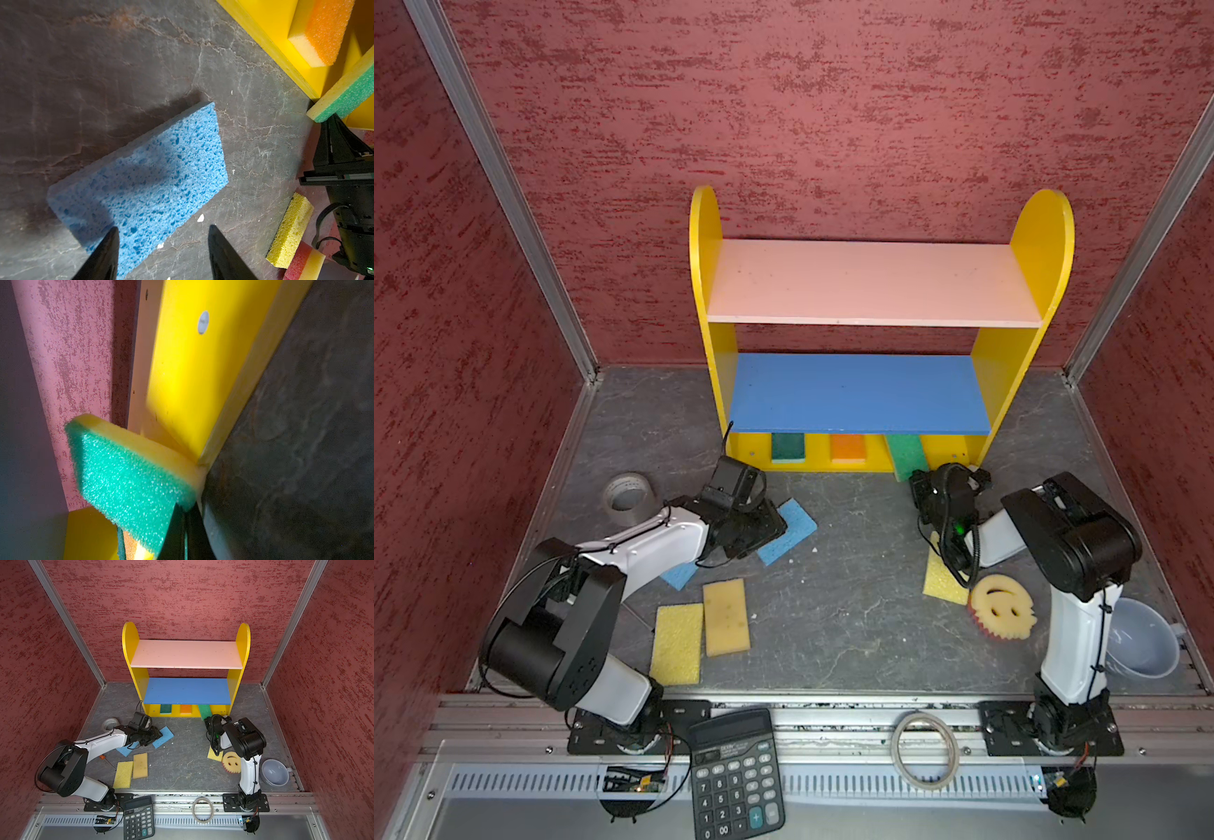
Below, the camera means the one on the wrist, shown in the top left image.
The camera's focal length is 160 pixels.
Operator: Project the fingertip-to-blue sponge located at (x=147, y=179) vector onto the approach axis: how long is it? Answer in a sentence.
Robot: Measured along the approach axis, the fingertips are short of the blue sponge located at (x=147, y=179) by 2.4 cm.
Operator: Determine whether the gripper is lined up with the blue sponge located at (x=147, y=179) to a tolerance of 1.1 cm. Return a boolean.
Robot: False
